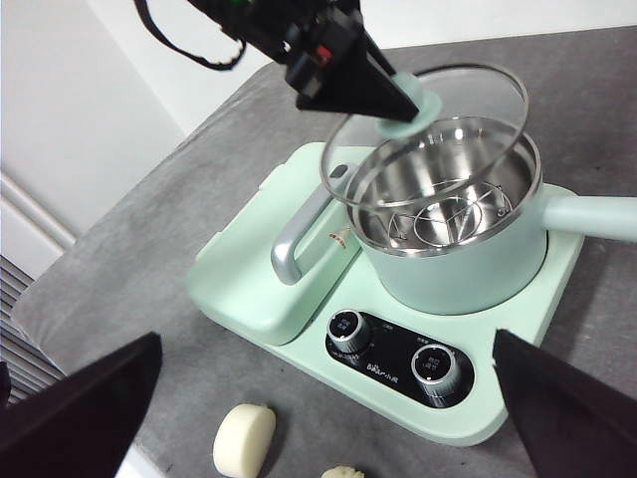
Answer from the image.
After going 10 centimeters forward, am I still short of the smooth cream rounded bun at [246, 430]?
Answer:
Yes.
gripper has to go left to reach the smooth cream rounded bun at [246, 430]?
Answer:
Yes.
Give the vertical distance between the gripper's pointing direction and the smooth cream rounded bun at [246, 430] in the hand-mounted camera view.
Answer:
Looks like 22.9 centimeters down.
